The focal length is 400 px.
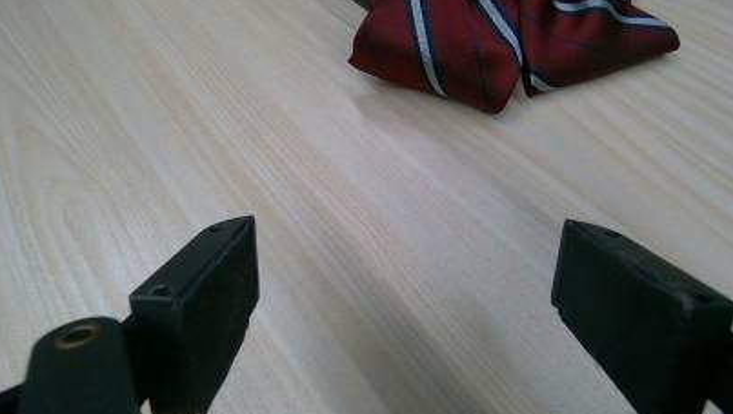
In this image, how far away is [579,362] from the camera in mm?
128

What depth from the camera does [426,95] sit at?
0.172m

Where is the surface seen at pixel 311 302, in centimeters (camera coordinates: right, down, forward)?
(-2.0, 3.4, 14.2)

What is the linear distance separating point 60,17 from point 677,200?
302 millimetres

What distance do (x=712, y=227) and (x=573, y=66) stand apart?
0.079 metres

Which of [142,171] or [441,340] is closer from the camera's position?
[441,340]

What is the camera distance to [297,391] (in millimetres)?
130

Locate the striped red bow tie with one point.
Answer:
(513, 40)

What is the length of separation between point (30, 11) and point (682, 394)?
1.010ft

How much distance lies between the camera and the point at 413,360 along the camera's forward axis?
13.1 centimetres

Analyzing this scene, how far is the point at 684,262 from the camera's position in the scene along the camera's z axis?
13.8cm

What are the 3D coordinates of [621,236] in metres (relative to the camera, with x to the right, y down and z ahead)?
(0.054, 0.006, 0.083)

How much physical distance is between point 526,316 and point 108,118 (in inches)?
7.69

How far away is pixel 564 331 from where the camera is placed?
0.132m

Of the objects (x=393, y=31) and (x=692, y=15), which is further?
(x=692, y=15)

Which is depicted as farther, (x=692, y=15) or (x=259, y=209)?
(x=692, y=15)

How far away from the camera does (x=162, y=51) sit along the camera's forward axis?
19.4 centimetres

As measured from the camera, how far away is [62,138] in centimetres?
17.7
